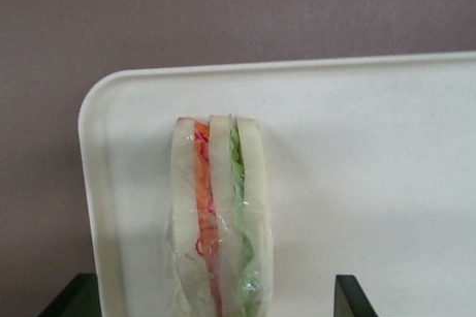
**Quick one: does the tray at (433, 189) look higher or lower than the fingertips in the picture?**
higher

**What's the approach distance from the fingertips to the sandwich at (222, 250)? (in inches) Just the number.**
1.3

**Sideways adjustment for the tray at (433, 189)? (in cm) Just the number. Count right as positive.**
+12.2

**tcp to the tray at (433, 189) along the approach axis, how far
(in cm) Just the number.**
7.7

